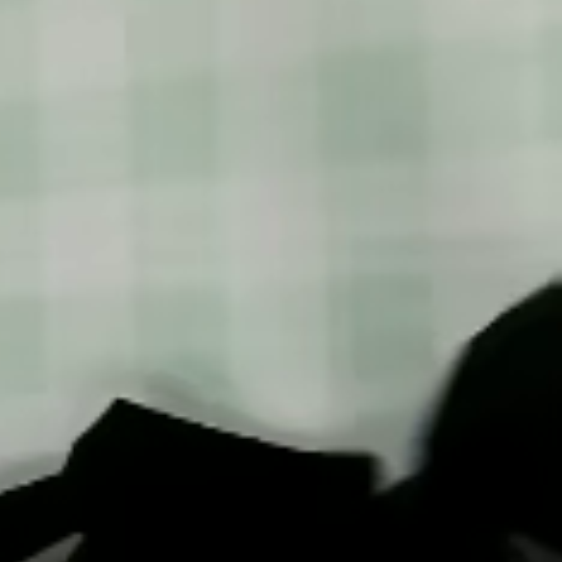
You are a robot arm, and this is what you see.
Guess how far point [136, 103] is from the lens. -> 16.9 inches
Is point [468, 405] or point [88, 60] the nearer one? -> Point [468, 405]
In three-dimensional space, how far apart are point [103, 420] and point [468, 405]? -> 5.6 inches
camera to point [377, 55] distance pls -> 15.6 inches
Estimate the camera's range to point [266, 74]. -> 16.2 inches
